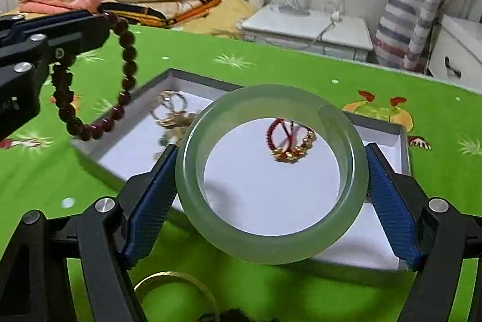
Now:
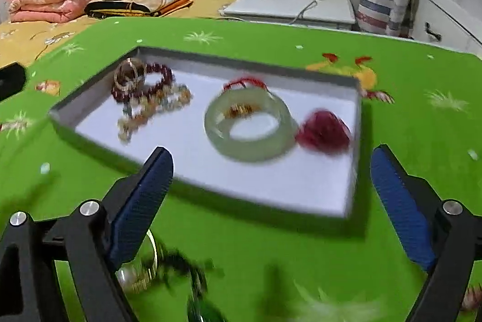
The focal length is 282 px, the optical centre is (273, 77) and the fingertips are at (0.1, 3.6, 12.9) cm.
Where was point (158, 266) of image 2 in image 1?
out of view
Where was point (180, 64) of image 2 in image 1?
[214, 92]
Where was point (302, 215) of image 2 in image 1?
[354, 268]
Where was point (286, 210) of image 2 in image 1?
[339, 263]
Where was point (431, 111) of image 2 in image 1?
[462, 158]
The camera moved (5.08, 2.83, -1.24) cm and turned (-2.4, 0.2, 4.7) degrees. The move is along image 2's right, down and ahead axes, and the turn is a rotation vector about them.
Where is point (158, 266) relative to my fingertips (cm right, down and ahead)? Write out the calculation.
In image 1: out of view, so can't triangulate
Estimated depth ~ 14.1 cm
Right of the camera ~ -7.4 cm
Down from the camera ~ 12.3 cm
Offset = (right, down, depth) - fingertips = (-7.4, 12.3, 14.1) - (0.1, 3.6, 12.9) = (-7.5, 8.7, 1.2) cm
Would closing now pinch that exact spot? no
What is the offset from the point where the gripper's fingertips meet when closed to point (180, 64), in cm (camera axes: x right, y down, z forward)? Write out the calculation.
In image 1: (214, 92)
Lens distortion: too large to triangulate
Estimated depth ~ 34.3 cm
Right of the camera ~ -11.7 cm
Down from the camera ~ -1.6 cm
Offset = (right, down, depth) - fingertips = (-11.7, -1.6, 34.3) - (0.1, 3.6, 12.9) = (-11.8, -5.2, 21.4) cm
Would closing now pinch that exact spot? no
